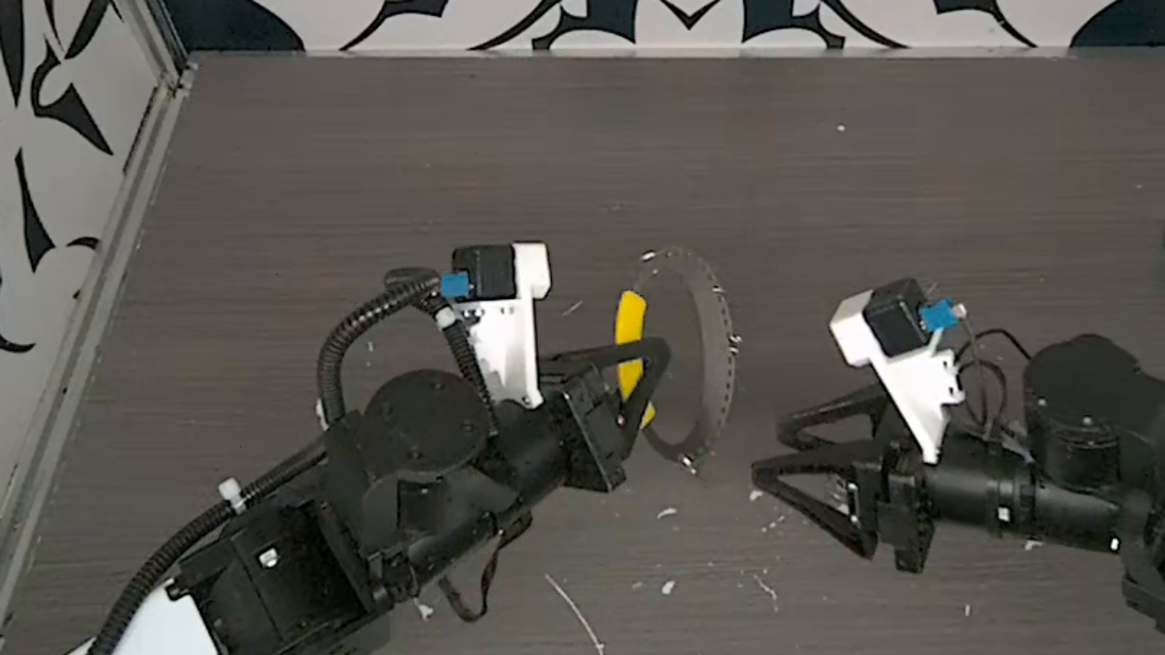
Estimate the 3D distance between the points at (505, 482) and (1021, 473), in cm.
26.9
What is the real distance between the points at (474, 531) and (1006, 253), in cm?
67.9
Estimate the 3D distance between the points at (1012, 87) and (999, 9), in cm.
9.1
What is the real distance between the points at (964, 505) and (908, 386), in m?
0.069
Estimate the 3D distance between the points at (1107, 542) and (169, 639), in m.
0.453
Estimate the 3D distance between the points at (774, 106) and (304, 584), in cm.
83.4
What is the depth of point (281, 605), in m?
0.506
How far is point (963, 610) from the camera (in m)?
0.853
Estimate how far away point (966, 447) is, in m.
0.590
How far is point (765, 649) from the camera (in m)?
0.837
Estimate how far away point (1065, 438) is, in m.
0.516
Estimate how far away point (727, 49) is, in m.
1.255
